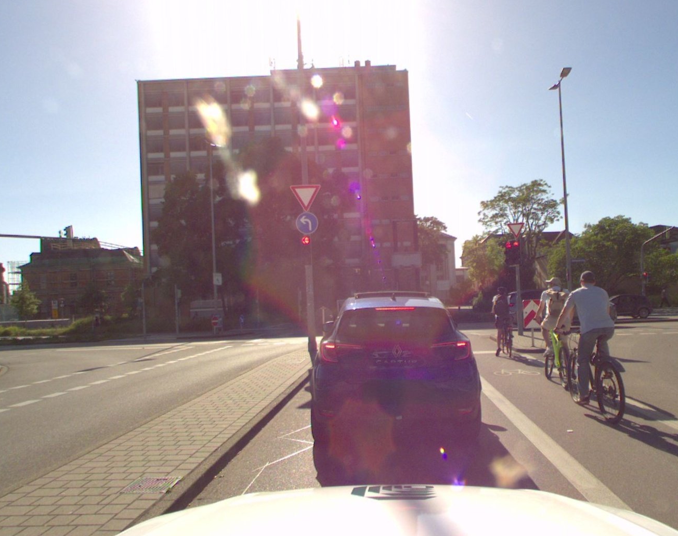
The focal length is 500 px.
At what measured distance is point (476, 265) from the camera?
7557cm

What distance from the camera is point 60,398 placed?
9154 mm

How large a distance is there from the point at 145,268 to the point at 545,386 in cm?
8165

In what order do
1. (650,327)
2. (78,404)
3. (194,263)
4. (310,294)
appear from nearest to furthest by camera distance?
(78,404) < (650,327) < (310,294) < (194,263)

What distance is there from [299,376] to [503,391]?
361 cm

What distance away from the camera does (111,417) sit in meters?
7.08

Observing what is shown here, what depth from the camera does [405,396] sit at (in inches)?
188

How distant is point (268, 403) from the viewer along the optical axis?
689 cm

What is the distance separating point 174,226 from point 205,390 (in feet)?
154

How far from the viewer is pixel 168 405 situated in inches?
303

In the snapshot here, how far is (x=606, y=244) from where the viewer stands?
40154mm

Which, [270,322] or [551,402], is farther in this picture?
[270,322]

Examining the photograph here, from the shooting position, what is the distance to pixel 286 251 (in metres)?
52.4

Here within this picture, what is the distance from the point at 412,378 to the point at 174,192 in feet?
171

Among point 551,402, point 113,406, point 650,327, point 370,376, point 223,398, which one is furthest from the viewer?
point 650,327

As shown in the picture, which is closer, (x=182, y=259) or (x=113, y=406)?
(x=113, y=406)

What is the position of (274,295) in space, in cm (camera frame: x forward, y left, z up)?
(5265, 643, -286)

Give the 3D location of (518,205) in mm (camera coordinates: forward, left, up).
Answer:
(64870, -23751, 8044)

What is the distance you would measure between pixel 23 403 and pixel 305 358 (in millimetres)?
5404

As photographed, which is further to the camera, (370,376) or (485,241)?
(485,241)

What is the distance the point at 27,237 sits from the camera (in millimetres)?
26203

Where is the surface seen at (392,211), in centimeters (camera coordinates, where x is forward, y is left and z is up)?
(7998, -880, 872)

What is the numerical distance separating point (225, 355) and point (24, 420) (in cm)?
817
